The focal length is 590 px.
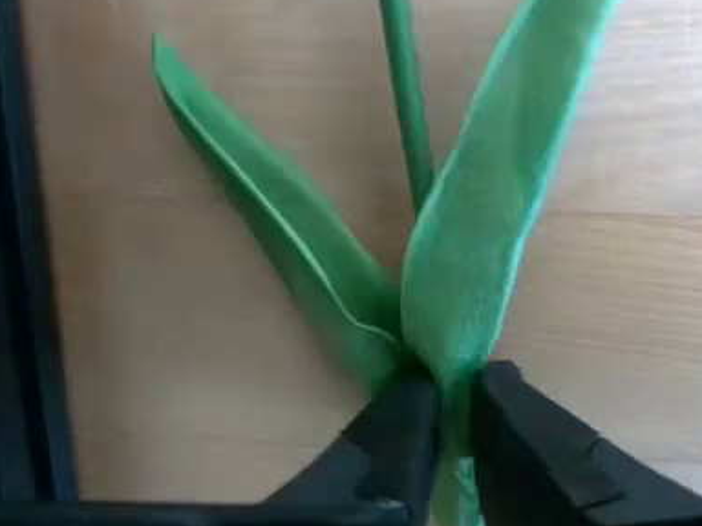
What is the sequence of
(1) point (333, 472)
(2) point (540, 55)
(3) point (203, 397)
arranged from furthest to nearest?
1. (3) point (203, 397)
2. (2) point (540, 55)
3. (1) point (333, 472)

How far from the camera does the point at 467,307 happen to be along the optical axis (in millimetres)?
97

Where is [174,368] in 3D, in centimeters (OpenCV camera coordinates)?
(-3.4, 2.0, 11.5)

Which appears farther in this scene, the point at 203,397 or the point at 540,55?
the point at 203,397

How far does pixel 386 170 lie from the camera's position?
0.333 feet

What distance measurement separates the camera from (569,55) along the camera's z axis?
92 millimetres

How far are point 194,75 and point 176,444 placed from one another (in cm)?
7.1

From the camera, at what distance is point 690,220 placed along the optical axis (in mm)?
98

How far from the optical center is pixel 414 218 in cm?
10.3

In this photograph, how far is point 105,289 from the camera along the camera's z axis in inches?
4.44

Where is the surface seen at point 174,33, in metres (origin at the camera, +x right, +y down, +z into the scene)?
(-0.029, -0.038, 0.100)

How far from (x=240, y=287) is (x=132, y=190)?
26 mm

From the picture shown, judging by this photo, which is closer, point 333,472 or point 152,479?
point 333,472

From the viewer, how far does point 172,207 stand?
107 mm

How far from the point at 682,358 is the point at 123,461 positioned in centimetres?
11.0

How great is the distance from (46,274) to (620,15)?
109 millimetres

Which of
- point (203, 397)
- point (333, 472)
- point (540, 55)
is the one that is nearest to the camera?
point (333, 472)

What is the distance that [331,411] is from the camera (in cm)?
11.3

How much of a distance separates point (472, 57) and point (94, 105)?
0.213 feet

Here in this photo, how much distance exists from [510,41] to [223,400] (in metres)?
0.082

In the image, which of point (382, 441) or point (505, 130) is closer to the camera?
point (382, 441)

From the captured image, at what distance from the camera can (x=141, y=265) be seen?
0.363 ft

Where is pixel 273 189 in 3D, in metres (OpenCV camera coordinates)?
(-0.013, -0.013, 0.102)
